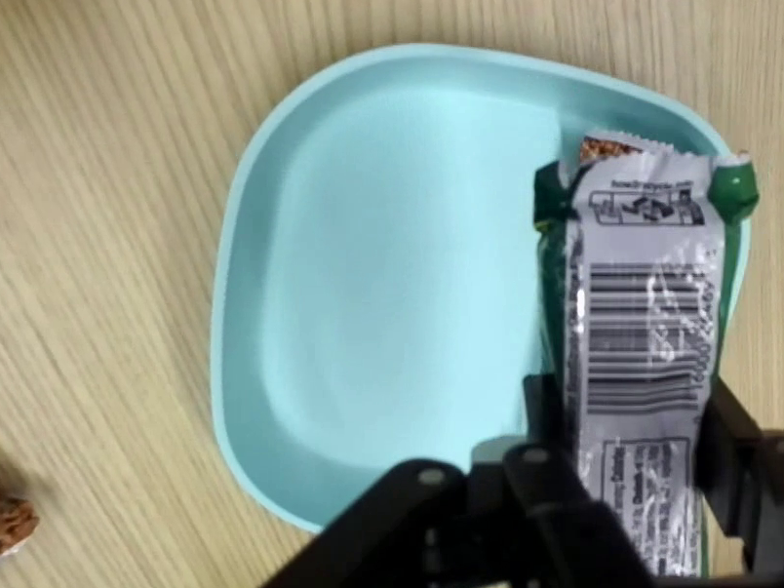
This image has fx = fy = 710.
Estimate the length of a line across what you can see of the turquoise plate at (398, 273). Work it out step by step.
Physical size ≈ 17.4 cm
Edge pixels: (231, 470), (566, 66)
Size in pixels = √((566 − 231)² + (470 − 66)²) = 525 px
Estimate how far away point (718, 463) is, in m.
0.145
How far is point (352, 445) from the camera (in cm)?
29.0
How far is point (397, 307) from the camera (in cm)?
26.9
